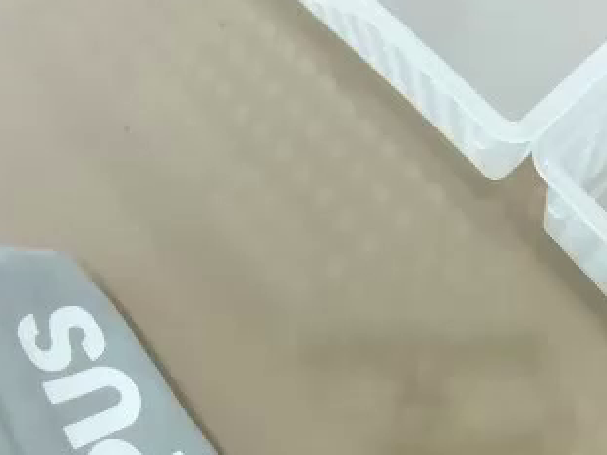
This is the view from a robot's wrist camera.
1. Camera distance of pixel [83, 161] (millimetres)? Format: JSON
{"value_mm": 277}
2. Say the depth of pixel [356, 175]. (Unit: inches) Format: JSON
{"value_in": 10.4}
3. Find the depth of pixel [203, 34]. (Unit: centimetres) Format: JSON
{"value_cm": 28.9}
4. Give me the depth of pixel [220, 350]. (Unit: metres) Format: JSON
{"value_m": 0.250}
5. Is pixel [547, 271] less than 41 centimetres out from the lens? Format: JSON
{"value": true}
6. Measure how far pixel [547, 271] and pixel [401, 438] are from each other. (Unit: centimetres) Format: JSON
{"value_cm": 8.0}
